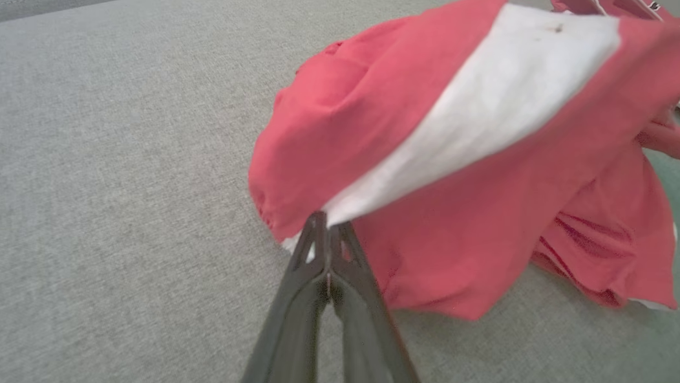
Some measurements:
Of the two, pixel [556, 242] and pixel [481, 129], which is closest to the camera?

pixel [481, 129]

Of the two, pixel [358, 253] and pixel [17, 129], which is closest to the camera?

pixel [358, 253]

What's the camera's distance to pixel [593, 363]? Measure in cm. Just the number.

14.2

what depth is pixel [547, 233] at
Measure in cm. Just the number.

15.1

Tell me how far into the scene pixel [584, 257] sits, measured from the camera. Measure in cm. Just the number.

15.0

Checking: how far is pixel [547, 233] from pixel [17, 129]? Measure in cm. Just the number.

27.4

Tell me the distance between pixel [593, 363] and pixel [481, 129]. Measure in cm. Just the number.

13.2

